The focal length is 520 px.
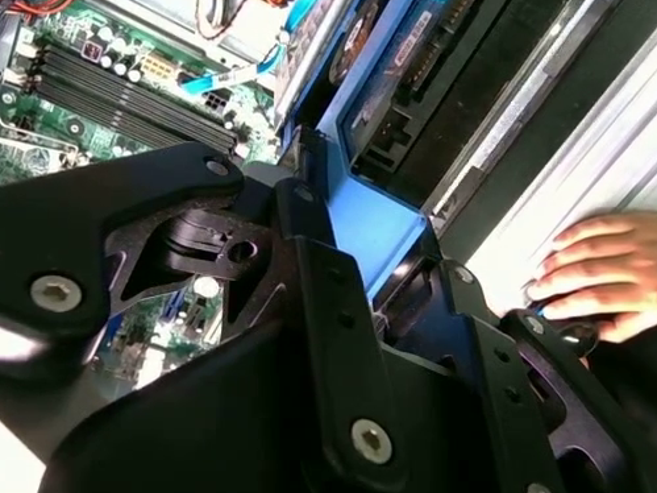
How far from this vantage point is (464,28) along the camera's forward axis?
127 mm

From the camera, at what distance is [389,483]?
0.062 metres

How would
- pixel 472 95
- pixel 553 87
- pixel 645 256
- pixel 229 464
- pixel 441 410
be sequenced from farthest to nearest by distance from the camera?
pixel 645 256, pixel 553 87, pixel 472 95, pixel 441 410, pixel 229 464

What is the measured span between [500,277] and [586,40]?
30.4cm

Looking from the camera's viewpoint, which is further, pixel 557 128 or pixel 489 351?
pixel 557 128

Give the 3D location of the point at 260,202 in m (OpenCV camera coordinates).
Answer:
(-0.015, -0.010, 0.114)

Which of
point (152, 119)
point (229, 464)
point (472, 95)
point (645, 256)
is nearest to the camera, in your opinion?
point (229, 464)

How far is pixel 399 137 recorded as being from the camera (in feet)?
0.454

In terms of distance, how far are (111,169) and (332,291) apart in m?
0.045

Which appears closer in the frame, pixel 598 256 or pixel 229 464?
pixel 229 464

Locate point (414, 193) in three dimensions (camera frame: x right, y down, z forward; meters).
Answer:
(0.024, -0.015, 0.144)

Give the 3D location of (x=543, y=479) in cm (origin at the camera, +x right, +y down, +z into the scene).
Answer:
(3.0, 3.3, 7.5)

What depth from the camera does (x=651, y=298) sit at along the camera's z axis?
1.362 ft

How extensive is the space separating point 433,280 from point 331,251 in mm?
39

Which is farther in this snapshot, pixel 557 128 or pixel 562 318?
pixel 562 318

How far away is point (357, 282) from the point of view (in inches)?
3.68

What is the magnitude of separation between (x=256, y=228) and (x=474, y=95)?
0.223 feet

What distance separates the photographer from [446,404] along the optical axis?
3.48 inches

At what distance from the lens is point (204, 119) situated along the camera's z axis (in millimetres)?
346

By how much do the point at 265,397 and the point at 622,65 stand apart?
0.630ft

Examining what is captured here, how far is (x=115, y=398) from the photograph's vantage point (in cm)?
7.0

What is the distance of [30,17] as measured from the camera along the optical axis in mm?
299
